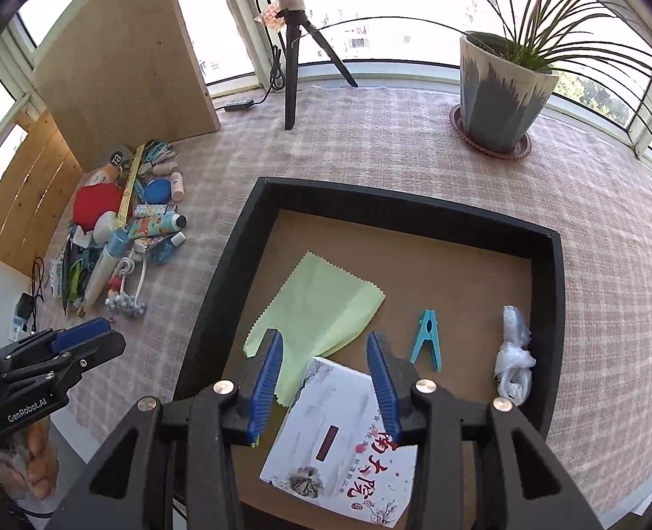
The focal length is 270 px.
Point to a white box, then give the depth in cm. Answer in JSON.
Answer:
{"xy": [345, 438], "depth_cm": 16.9}

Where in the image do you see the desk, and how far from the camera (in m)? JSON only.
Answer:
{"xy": [367, 130], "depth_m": 0.342}

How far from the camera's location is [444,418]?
0.061m

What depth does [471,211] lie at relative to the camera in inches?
8.53

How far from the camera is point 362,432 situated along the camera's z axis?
16.9 centimetres

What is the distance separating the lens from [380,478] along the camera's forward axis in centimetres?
15.1

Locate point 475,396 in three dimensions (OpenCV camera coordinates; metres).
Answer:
(0.136, 0.119, 0.194)

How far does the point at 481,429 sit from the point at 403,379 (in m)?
0.033

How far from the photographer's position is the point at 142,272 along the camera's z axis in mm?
297

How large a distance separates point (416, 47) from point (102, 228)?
623mm

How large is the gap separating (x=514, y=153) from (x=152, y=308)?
0.530 meters

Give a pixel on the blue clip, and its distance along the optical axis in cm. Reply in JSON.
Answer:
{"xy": [427, 334], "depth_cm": 21.3}

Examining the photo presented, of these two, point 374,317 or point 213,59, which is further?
point 213,59

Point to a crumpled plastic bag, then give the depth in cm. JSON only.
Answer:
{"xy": [514, 356], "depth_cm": 17.5}

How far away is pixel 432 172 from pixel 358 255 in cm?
14.6

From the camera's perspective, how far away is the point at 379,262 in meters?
0.260

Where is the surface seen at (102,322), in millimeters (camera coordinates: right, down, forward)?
(-188, 48, 163)

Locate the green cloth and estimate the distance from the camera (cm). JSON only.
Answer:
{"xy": [319, 312], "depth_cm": 24.5}

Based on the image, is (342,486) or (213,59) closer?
(342,486)

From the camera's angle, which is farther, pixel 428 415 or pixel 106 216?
pixel 106 216

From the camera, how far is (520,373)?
0.556ft

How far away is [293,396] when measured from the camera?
189 millimetres
